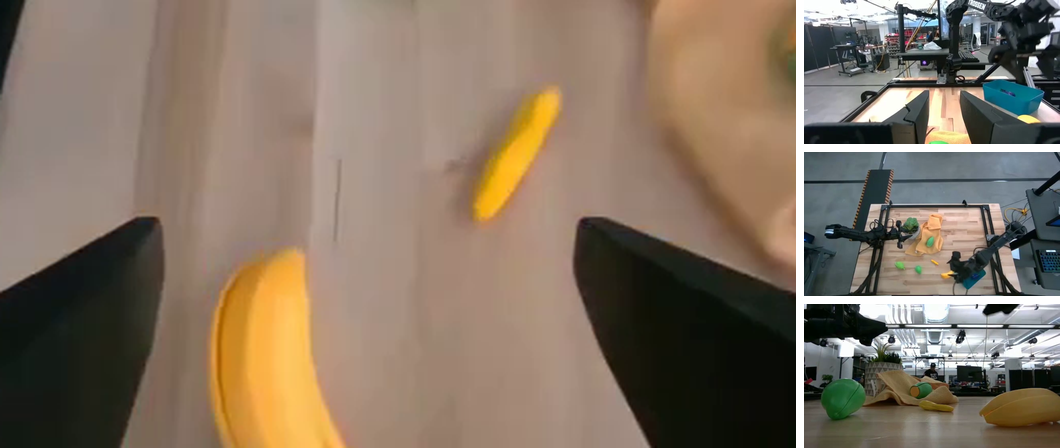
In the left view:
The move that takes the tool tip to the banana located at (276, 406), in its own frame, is 1 inch to the left, 4 inches down and 3 inches forward.
